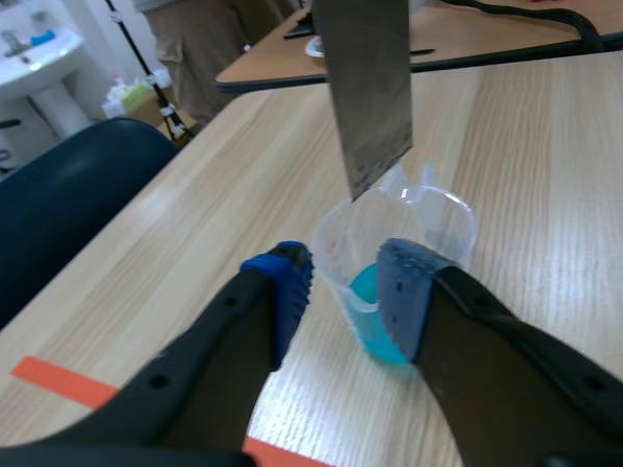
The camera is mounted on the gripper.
[request] What's the distance to the spot at (177,170) from the camera position? Answer in a sentence.
[reply] The depth of the spot at (177,170) is 22.3 inches.
[request] Where along the depth axis is the spot at (383,155), counting from the camera? Answer in a sentence.
[reply] The camera is separated from the spot at (383,155) by 7.3 inches.
[request] Estimate the distance between the camera and the spot at (139,150). Answer in a sentence.
[reply] The spot at (139,150) sits 23.6 inches from the camera.
[request] How far off is the spot at (48,92) from whoever took this picture? Answer in a sentence.
[reply] In camera coordinates, the spot at (48,92) has a depth of 80.2 inches.
